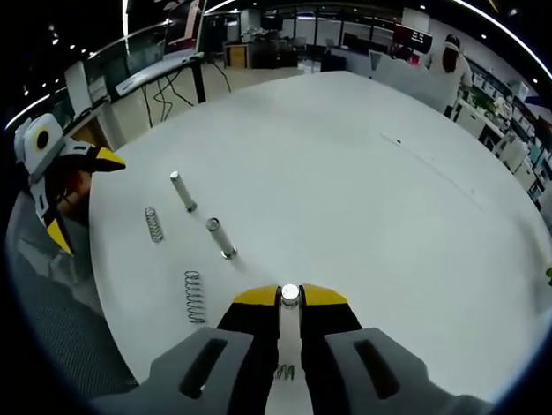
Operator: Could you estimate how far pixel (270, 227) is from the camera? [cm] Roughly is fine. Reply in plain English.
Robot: The range from the camera to pixel (270, 227) is 21 centimetres.
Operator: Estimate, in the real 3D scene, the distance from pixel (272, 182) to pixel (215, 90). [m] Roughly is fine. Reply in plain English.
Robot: Measured point to point, pixel (272, 182) and pixel (215, 90) are 2.92 metres apart.
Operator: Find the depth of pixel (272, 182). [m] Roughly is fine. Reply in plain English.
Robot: The range from the camera to pixel (272, 182) is 0.25 metres.
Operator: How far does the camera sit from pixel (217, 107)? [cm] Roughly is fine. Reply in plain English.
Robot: The distance from the camera to pixel (217, 107) is 44 centimetres.
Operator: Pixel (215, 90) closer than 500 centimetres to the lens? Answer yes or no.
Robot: Yes.
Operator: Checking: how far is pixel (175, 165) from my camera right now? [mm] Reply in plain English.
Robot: The depth of pixel (175, 165) is 288 millimetres.
